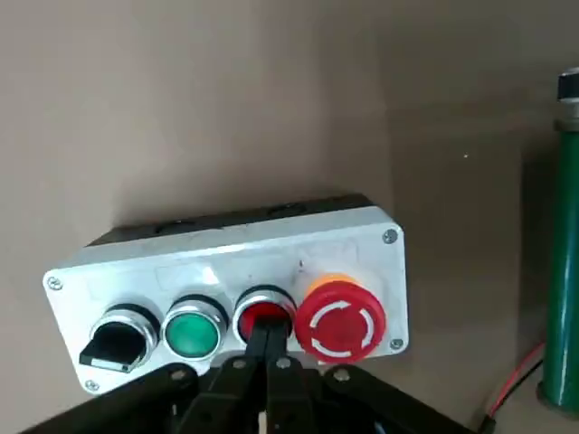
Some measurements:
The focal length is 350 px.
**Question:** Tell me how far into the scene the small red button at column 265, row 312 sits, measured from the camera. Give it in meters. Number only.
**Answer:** 0.157

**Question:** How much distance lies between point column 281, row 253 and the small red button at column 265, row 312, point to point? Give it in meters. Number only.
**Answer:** 0.027

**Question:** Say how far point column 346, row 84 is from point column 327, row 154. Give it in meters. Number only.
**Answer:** 0.041

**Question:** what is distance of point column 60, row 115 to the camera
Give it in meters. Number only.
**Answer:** 0.203

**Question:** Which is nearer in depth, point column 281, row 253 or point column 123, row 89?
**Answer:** point column 281, row 253

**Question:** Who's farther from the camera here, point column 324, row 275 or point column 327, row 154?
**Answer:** point column 327, row 154

